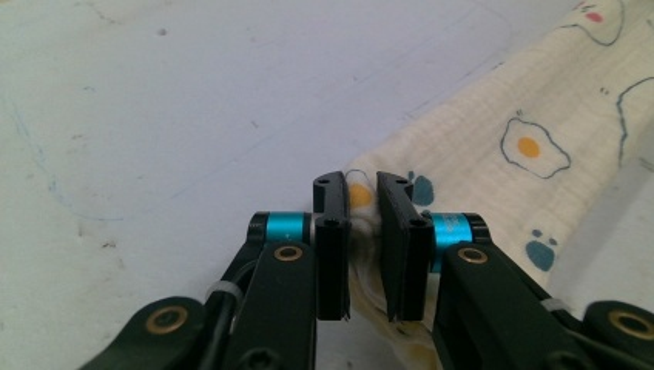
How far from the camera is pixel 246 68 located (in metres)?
0.197

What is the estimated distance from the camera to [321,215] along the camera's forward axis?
83mm

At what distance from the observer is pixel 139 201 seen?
0.487ft

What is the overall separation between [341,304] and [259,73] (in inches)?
6.08

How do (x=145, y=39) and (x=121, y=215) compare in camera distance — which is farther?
(x=145, y=39)

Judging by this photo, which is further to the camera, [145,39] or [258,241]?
[145,39]

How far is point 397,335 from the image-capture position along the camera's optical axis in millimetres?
95

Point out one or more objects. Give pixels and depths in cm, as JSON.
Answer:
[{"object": "cream cloth", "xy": [495, 147], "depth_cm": 12.4}]

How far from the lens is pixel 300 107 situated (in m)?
0.182

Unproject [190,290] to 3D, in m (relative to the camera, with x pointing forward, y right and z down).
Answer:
(0.128, -0.053, 0.041)

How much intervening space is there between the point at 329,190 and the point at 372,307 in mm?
38

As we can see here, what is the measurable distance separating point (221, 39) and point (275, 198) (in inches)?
4.84

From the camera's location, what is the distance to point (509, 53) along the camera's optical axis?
0.704 feet

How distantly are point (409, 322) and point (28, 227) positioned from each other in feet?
0.516

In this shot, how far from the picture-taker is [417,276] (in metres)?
0.079

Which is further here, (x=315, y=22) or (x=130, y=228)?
(x=315, y=22)

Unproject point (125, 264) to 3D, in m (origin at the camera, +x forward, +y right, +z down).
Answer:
(0.133, -0.081, 0.032)

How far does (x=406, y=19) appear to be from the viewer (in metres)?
0.231
